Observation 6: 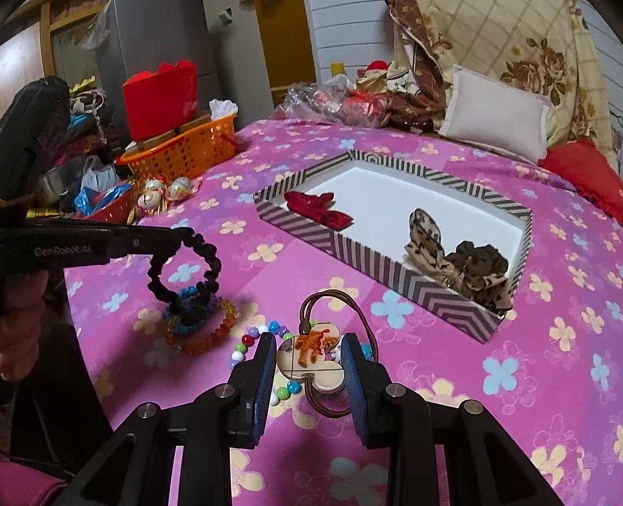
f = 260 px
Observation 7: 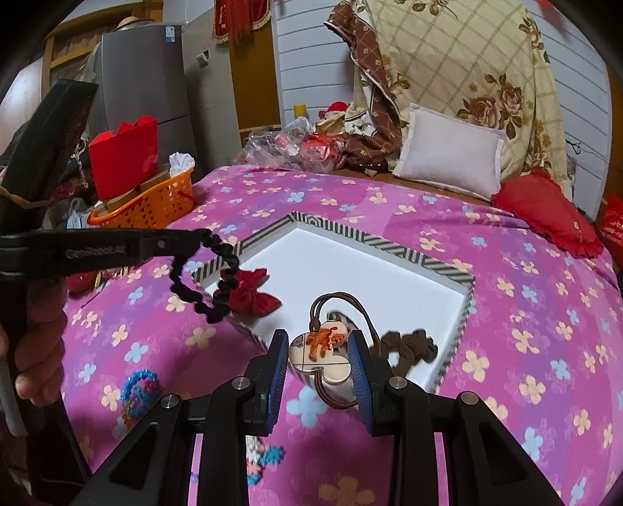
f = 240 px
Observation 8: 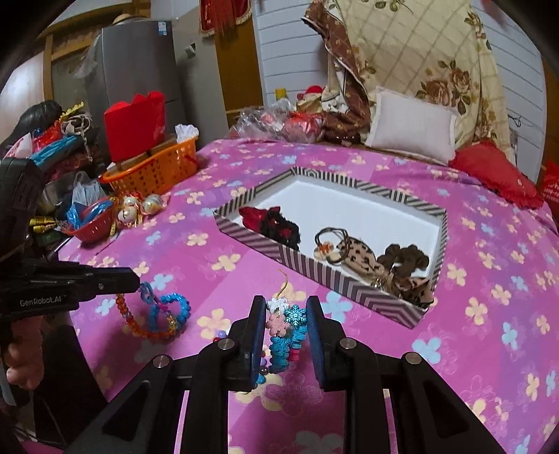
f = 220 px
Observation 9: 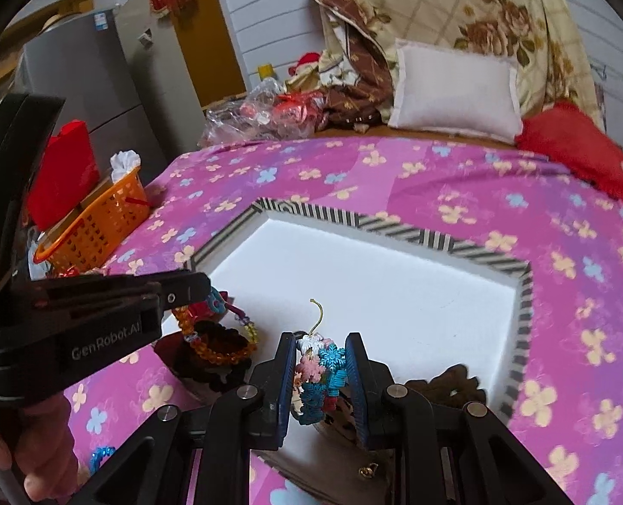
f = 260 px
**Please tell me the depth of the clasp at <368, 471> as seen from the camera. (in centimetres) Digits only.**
11.5

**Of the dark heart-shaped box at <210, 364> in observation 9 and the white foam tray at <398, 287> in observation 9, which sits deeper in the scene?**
white foam tray

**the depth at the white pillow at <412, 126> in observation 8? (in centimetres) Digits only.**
68.0

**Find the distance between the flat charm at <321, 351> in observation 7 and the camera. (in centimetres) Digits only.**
11.9

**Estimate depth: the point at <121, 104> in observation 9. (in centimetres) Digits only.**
91.4

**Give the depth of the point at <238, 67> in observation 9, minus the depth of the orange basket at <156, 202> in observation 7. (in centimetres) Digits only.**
48.9

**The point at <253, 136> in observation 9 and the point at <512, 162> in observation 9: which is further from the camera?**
point at <253, 136> in observation 9

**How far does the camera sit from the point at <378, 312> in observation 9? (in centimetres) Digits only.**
21.7

